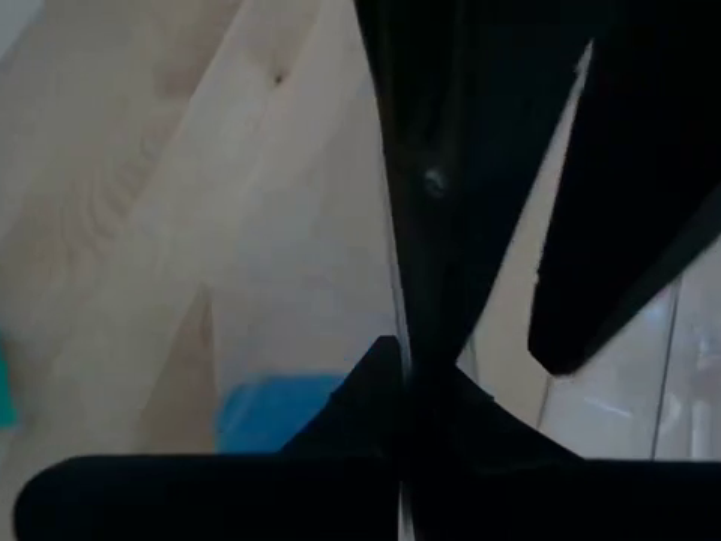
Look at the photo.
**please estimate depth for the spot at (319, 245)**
The camera is 26.8 cm from the spot at (319, 245).

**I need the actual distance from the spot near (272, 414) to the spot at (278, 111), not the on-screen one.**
approx 16.9 cm

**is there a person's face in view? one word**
No

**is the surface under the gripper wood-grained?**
yes, pale wood grain

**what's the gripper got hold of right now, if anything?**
nothing that I can see

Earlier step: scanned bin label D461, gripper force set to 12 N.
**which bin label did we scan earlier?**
The bin label scanned earlier was D461.

